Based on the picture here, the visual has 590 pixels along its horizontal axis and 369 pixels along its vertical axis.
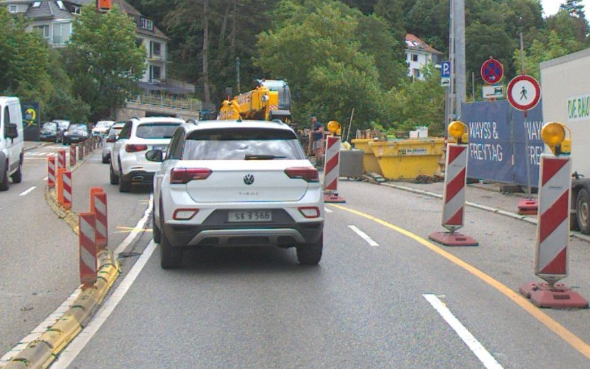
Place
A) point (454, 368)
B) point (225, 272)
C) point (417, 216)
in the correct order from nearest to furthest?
point (454, 368), point (225, 272), point (417, 216)

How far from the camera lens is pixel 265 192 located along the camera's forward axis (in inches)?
428

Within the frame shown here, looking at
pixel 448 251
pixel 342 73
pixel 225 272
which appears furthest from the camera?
pixel 342 73

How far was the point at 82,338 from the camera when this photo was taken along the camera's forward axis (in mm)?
7992

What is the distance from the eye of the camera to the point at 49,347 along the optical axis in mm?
7259

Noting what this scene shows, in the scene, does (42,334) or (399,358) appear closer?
(399,358)

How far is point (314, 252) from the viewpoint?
37.3ft

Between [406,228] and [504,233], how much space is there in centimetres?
147

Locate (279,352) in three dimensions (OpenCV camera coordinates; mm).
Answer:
(-107, 1087, 7389)

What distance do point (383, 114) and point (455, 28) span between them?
129ft

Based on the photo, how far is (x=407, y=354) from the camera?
7295 millimetres

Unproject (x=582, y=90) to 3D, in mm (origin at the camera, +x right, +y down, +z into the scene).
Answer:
(4188, -1294, 15368)

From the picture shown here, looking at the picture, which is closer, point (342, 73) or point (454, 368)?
point (454, 368)

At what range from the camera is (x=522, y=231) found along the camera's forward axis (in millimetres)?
15684

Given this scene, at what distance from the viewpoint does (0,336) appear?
8.18 metres

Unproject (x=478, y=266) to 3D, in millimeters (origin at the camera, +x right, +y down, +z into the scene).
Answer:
(2018, 863, 11777)

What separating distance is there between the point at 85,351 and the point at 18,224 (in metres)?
10.5

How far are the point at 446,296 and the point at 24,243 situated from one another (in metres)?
7.01

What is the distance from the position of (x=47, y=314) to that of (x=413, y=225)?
8.32m

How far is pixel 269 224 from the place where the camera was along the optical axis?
1086cm

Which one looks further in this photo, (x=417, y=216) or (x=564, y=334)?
(x=417, y=216)

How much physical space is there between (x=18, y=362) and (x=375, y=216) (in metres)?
11.7

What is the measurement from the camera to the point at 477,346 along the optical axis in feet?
24.7
